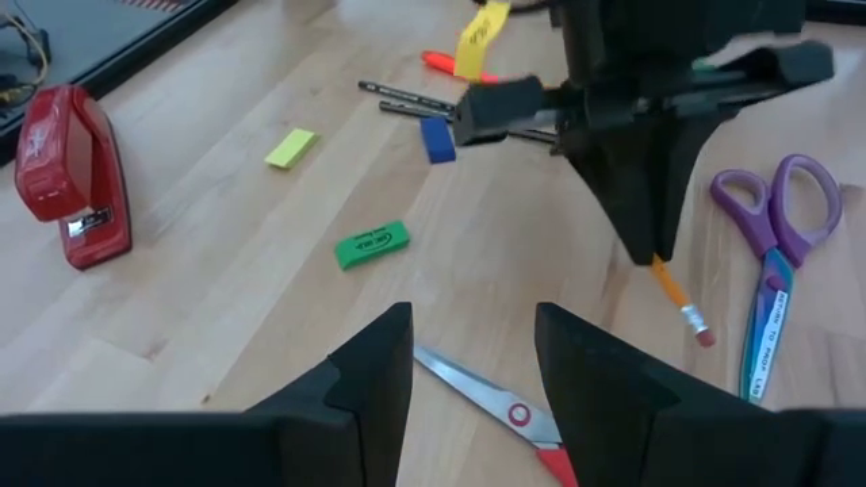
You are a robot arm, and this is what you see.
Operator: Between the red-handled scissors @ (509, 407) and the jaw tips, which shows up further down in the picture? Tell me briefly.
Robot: The red-handled scissors @ (509, 407) is further down in the picture.
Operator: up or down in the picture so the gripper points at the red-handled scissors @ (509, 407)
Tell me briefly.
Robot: Down, in the image.
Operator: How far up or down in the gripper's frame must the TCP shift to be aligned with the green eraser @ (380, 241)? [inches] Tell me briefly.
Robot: The gripper should go 1.6 inches down.
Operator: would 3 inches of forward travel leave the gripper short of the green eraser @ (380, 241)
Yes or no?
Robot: Yes.
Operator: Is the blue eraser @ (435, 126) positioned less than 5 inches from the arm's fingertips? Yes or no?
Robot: No.
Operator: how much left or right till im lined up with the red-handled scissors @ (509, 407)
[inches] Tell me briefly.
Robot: Roughly 1.0 inches right.
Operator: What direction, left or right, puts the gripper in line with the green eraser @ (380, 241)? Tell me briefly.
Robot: Easy: left.
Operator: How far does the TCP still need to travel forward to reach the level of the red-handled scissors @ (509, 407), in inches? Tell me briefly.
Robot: Something like 3.3 inches.
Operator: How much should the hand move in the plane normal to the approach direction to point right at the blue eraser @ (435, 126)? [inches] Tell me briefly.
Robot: The gripper should go 0.5 inches left and 1.0 inches up.
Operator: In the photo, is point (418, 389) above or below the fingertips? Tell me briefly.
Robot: In the photo, point (418, 389) is below the fingertips.
